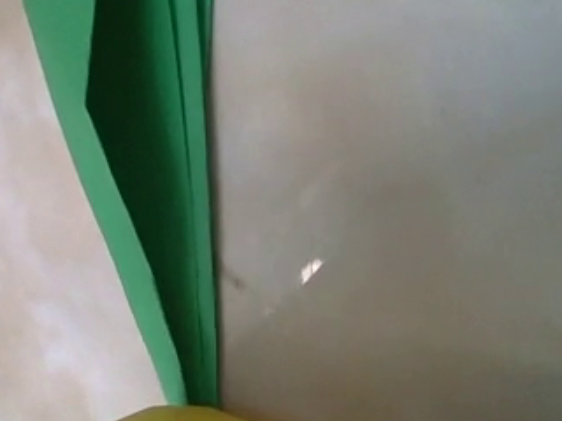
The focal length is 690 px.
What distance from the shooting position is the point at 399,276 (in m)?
0.073

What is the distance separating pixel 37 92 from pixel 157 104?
1.04 inches

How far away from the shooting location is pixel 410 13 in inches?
2.55

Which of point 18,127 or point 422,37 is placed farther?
point 18,127

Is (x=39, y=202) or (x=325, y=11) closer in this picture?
(x=325, y=11)

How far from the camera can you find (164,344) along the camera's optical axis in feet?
0.309

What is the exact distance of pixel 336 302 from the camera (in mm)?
79

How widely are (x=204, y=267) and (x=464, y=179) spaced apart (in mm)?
35

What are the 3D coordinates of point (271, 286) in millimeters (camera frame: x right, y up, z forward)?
(-1, -9, 84)

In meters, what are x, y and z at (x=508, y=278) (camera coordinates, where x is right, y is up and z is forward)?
(0.021, -0.006, 0.067)

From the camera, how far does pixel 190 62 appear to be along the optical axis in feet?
0.257

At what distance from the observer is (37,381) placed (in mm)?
122

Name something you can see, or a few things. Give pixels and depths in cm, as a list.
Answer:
- folded layers (151, 104): 8.3 cm

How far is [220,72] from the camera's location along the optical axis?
0.258ft

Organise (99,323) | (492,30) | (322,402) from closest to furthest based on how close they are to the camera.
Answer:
(492,30) < (322,402) < (99,323)

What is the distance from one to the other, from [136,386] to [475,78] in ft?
0.225

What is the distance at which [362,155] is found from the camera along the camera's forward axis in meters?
0.072
